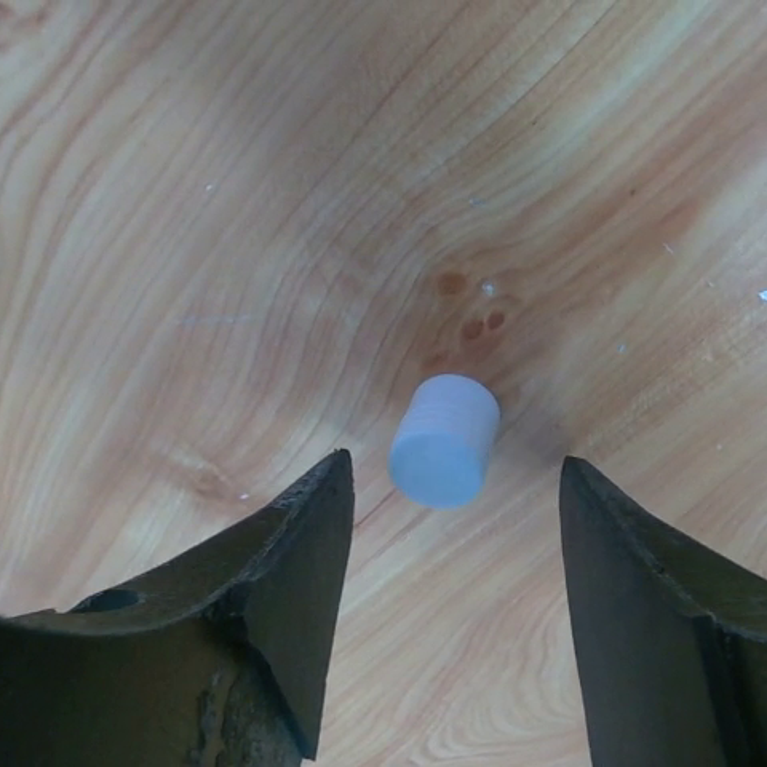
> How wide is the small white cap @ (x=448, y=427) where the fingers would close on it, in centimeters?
1.8cm
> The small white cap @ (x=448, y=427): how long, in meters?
0.027m
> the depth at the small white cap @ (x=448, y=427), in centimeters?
13.3cm
